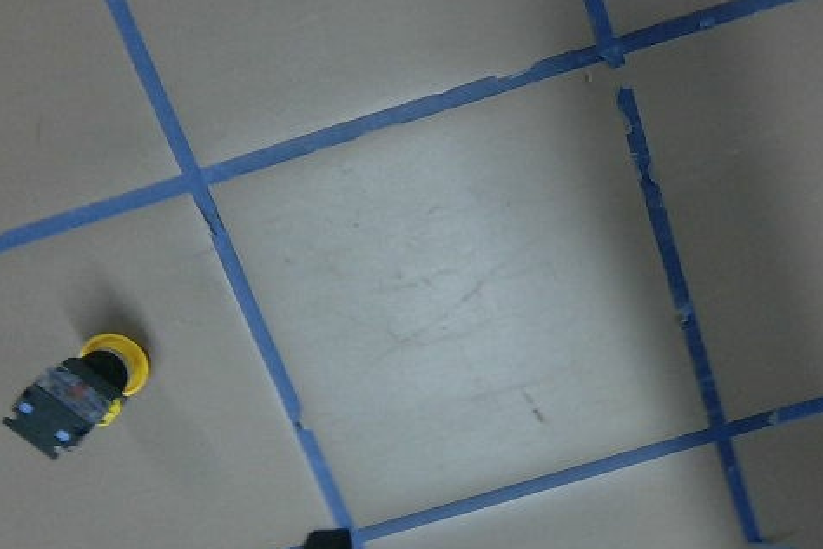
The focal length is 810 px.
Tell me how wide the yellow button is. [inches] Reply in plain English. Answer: My estimate is 1.6 inches.
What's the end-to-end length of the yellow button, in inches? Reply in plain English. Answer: I'd put the yellow button at 3.1 inches.
